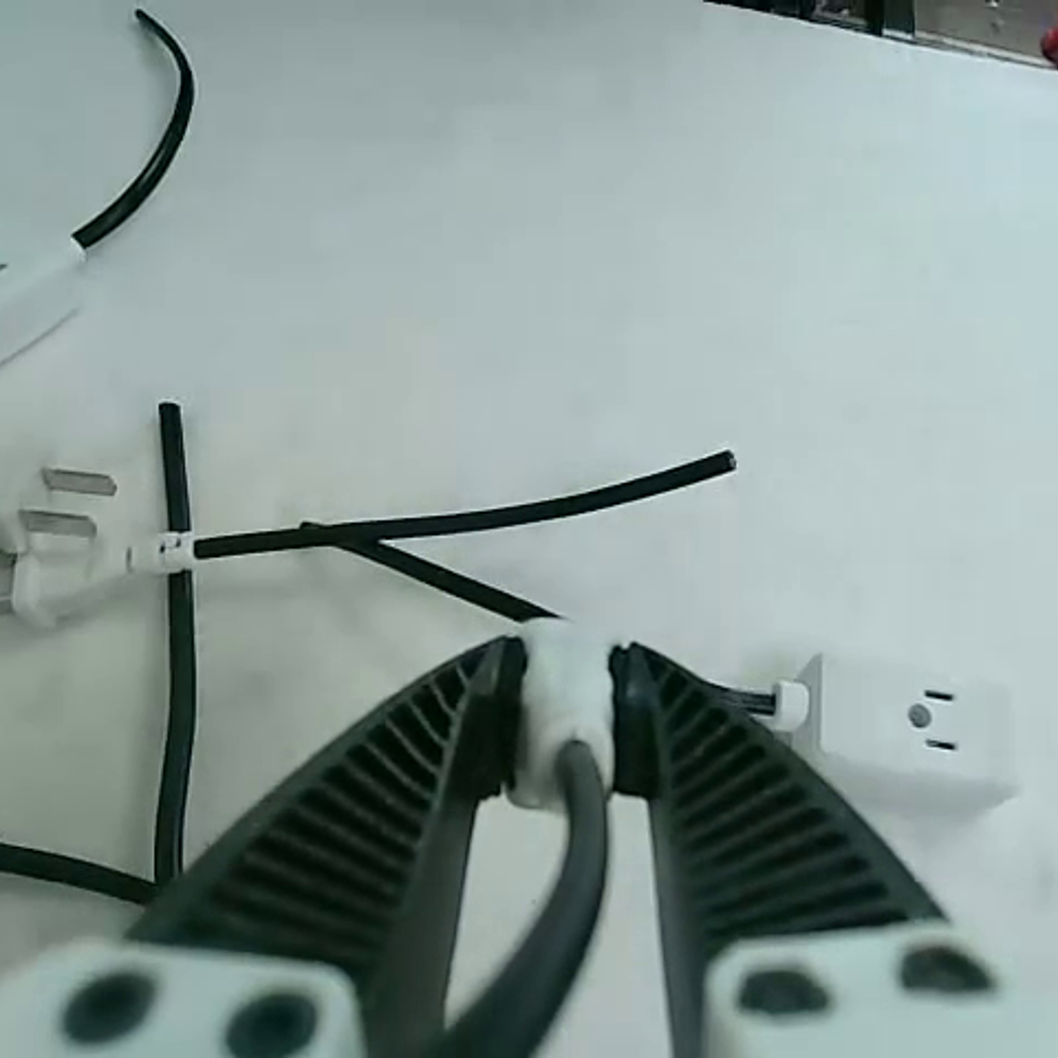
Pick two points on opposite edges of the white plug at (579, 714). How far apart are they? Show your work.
Physical span ≈ 1.2 cm
Edge pixels: (522, 713), (614, 716)
Span in pixels = sqrt((614 - 522)^2 + (716 - 713)^2) = 92 px
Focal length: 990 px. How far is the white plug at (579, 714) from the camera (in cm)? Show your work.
Depth = focal length * physical span / span in pixels = 990 * 1.2 / 92 = 12.9 cm
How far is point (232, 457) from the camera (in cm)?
26.0
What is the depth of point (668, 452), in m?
0.279
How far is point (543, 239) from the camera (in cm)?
31.3
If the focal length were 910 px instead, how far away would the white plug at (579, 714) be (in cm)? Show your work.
Depth = focal length * physical span / span in pixels = 910 * 1.2 / 92 = 11.9 cm
